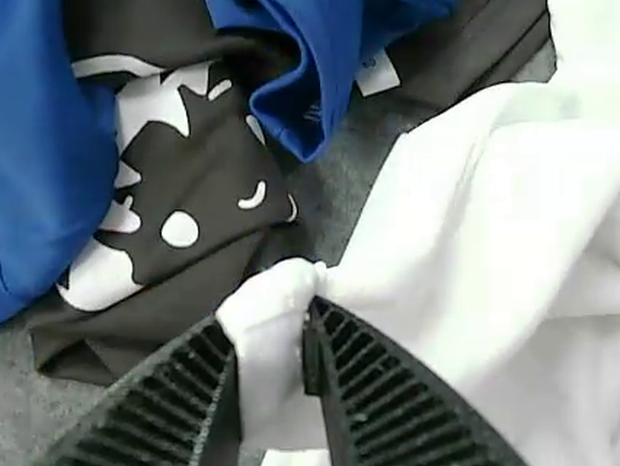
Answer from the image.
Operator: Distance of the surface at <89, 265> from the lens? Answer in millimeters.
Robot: Approximately 196 millimeters.
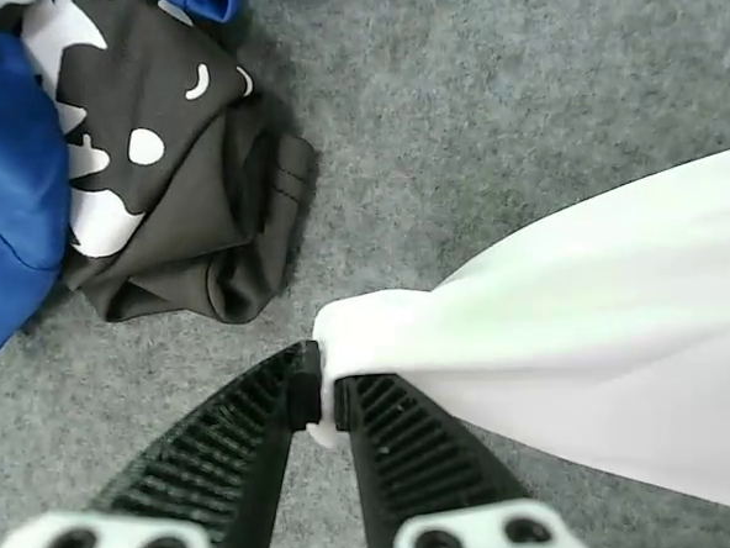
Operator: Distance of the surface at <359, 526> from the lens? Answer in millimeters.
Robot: Approximately 202 millimeters.
